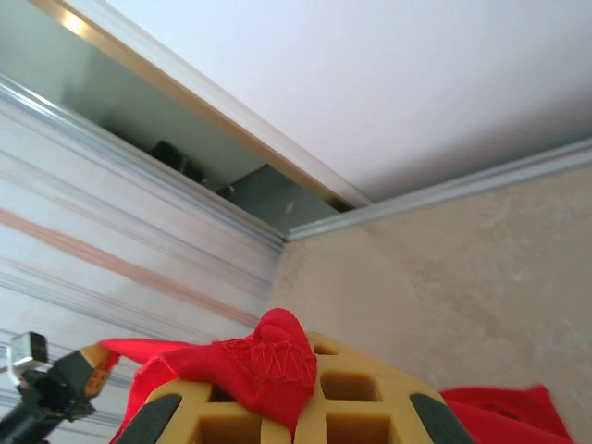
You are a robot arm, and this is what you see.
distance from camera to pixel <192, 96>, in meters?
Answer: 0.744 m.
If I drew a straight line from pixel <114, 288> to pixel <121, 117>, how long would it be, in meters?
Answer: 3.148 m.
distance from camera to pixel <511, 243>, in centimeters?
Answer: 52.4 cm.
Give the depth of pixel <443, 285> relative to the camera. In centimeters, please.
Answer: 57.9 cm.
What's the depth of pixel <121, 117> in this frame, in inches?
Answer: 136.8 in.
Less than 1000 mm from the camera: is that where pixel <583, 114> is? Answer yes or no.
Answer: Yes.
